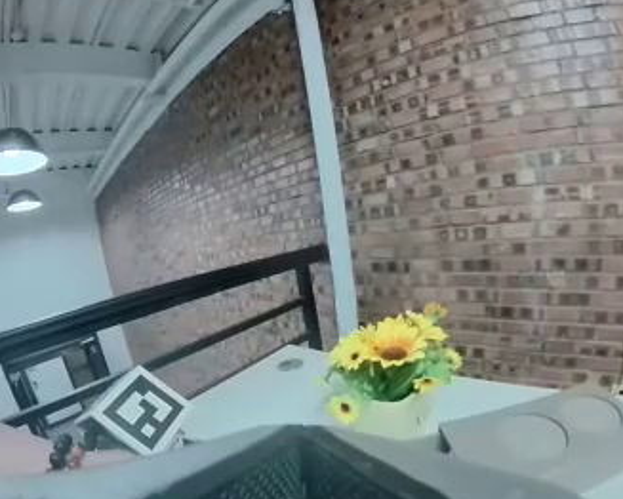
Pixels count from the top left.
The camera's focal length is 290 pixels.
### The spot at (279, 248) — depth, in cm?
167.3

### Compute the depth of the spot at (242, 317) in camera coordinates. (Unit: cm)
202.2

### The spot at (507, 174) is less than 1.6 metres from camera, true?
yep

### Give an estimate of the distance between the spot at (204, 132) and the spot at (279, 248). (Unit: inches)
42.1

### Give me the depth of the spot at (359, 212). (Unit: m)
1.301

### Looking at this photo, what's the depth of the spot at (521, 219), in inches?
35.1

